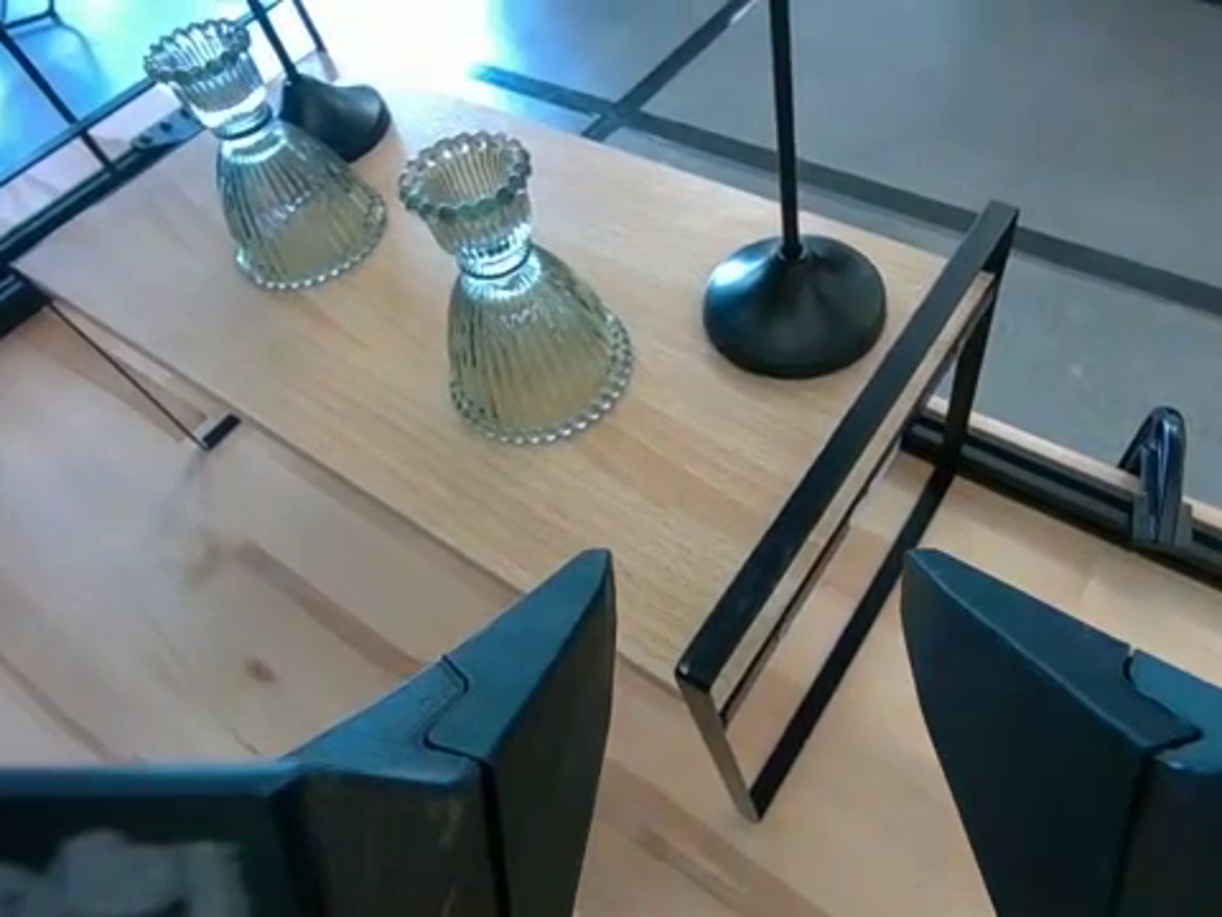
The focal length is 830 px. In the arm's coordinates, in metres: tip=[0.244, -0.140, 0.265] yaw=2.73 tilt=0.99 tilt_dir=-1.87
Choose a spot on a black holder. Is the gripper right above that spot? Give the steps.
Black holder: pixel (795, 291)
Where the gripper would land: (837, 901)
Gap right in the image ≈ 0.006 m (measured in the arm's xy plane; from this camera angle, the point appears left of the landing spot)
Gap up in the image ≈ 0.172 m
Image right, in the arm's axes = (cos(yaw), sin(yaw)) = (cos(2.73), sin(2.73)) = (-0.916, 0.400)
Image up, in the arm's axes = (-sin(yaw), cos(yaw)) = (-0.400, -0.916)
Move = gap right × image right + gap up × image up = 0.006 × (-0.916, 0.400) + 0.172 × (-0.400, -0.916) = (-0.074, -0.155) m
Target = tip + move = (0.244, -0.140) + (-0.074, -0.155) = (0.170, -0.295) m
Distance to move = √((-0.074)² + (-0.155)²) = 0.172 m
Lined up (within 0.02 m)? 0.172 ≥ 0.02, so no
